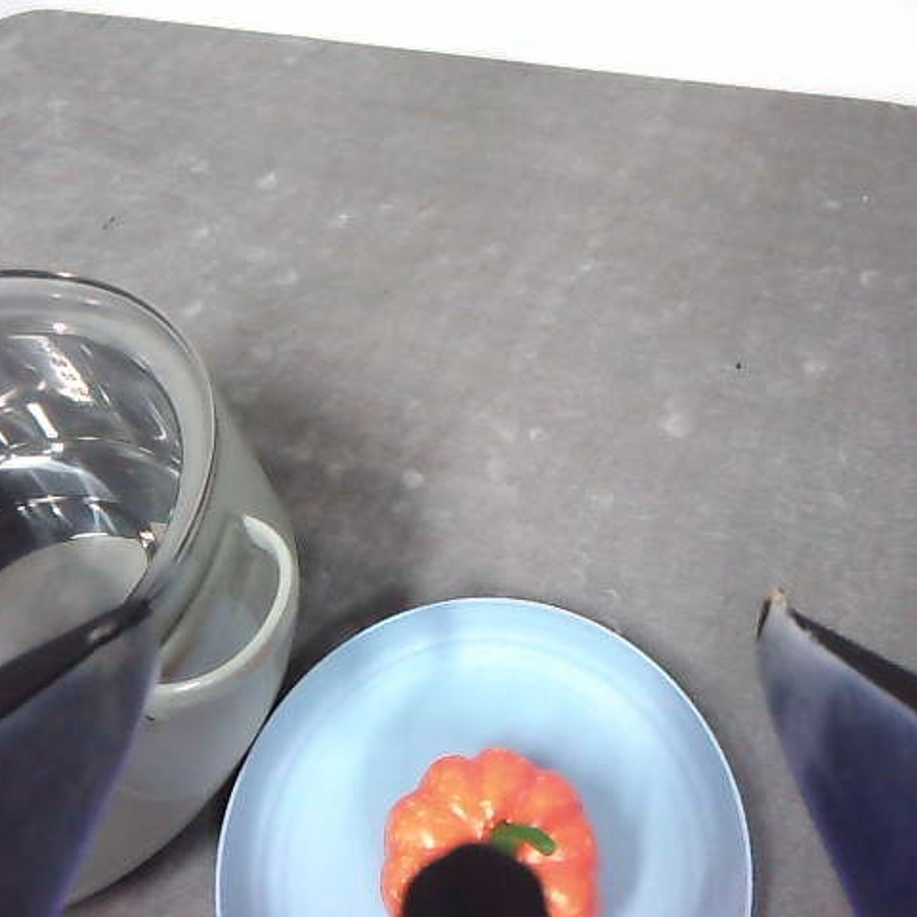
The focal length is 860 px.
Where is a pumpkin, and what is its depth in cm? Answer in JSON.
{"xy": [453, 805], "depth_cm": 30.1}
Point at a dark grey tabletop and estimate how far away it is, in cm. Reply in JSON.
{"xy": [598, 287], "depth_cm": 53.8}
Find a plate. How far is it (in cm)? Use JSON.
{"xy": [405, 707], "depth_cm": 38.2}
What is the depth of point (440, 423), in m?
0.48
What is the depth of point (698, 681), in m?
0.38
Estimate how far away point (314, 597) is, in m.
0.42
